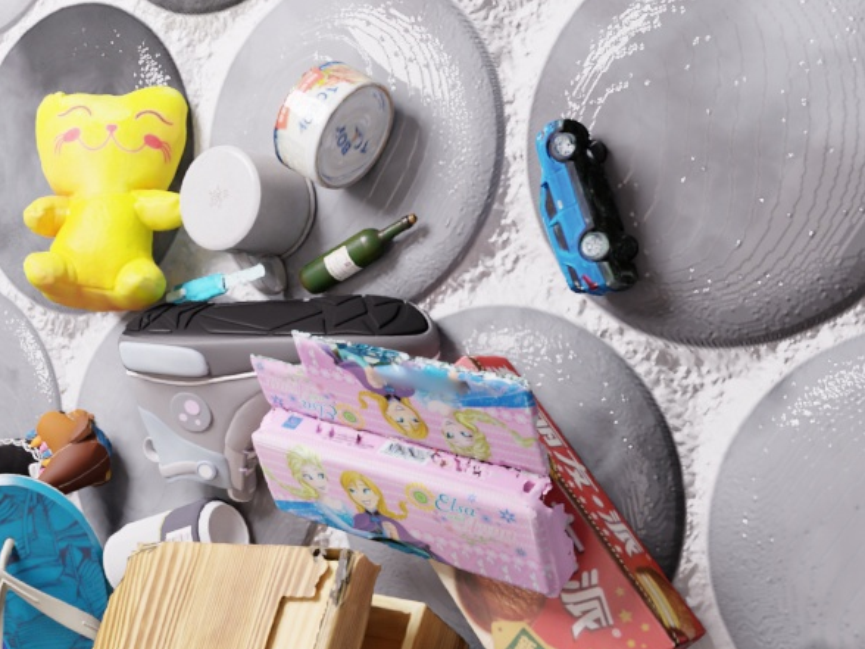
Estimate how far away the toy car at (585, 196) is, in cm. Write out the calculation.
Opposite edges: (552, 120), (608, 293)
True span: about 11.8 cm
Span in pixels = sqrt((608 - 552)^2 + (293 - 120)^2) = 182 px
Focal length: about 1350 px
Depth = focal length * true span / span in pixels = 1350 * 11.8 / 182 = 87.5 cm
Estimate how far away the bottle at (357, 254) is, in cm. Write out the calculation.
Opposite edges: (302, 287), (417, 216)
True span: about 10.1 cm
Span in pixels = sqrt((417 - 302)^2 + (287 - 216)^2) = 135 px
Depth = focal length * true span / span in pixels = 1350 * 10.1 / 135 = 101.0 cm
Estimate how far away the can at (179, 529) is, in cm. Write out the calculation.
Opposite edges: (102, 561), (244, 517)
True span: about 12.1 cm
Span in pixels = sqrt((244 - 102)^2 + (561 - 517)^2) = 149 px
Depth = focal length * true span / span in pixels = 1350 * 12.1 / 149 = 109.6 cm
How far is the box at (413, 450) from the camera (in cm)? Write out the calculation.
Opposite edges: (253, 439), (572, 537)
True span: about 21.4 cm
Span in pixels = sqrt((572 - 253)^2 + (537 - 439)^2) = 334 px
Depth = focal length * true span / span in pixels = 1350 * 21.4 / 334 = 86.5 cm
